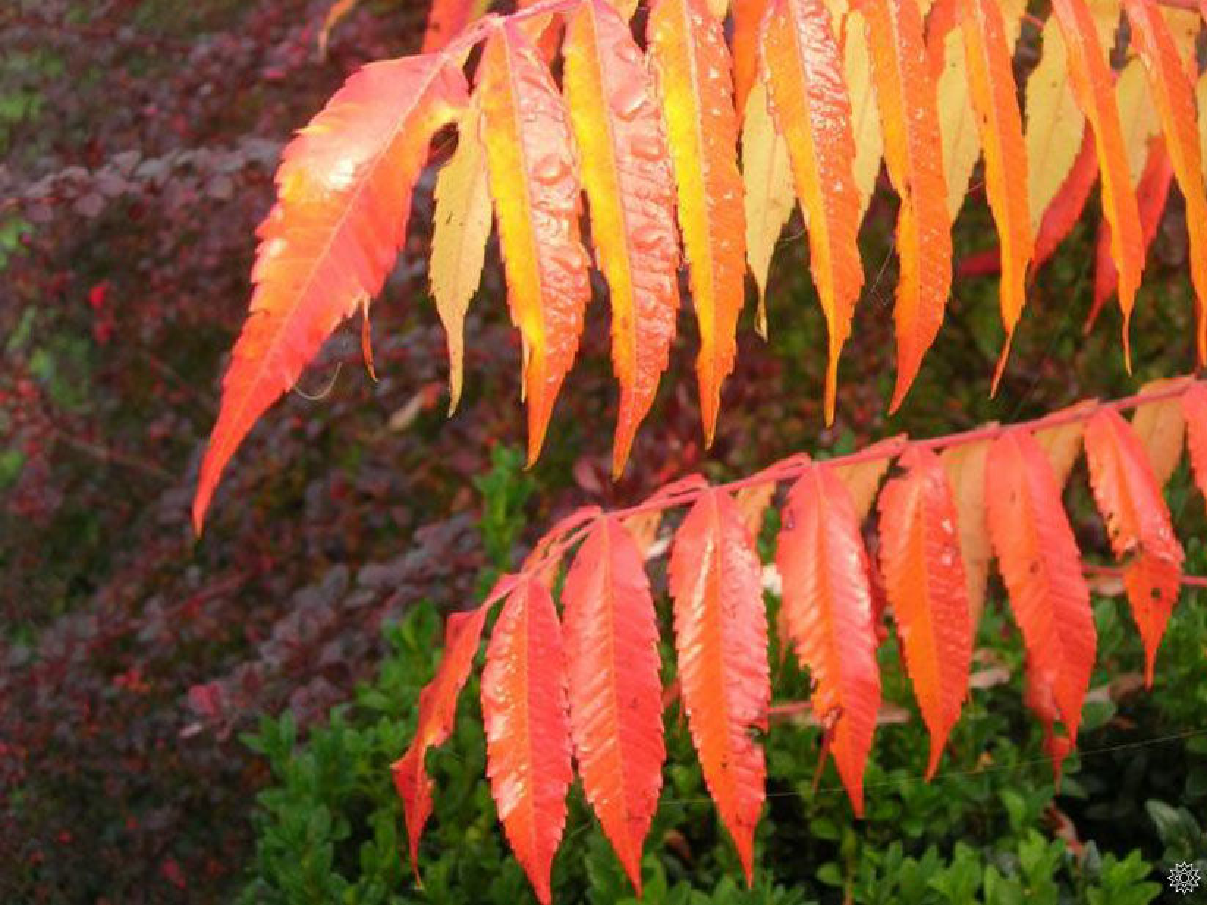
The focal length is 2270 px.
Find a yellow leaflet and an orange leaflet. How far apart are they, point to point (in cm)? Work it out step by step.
Yellow leaflet: at (458, 241), depth ≈ 47.2 cm
Orange leaflet: at (327, 233), depth ≈ 43.8 cm
Gap in the image plane ≈ 2.1 cm
Depth gap = 47.2 - 43.8 = 3.4 cm
Straight-line distance = √(gap in the image plane² + depth gap²) = √(2.1² + 3.4²) = 4.0 cm
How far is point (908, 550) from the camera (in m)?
0.58
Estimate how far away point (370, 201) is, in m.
0.44
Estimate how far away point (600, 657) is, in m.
0.53
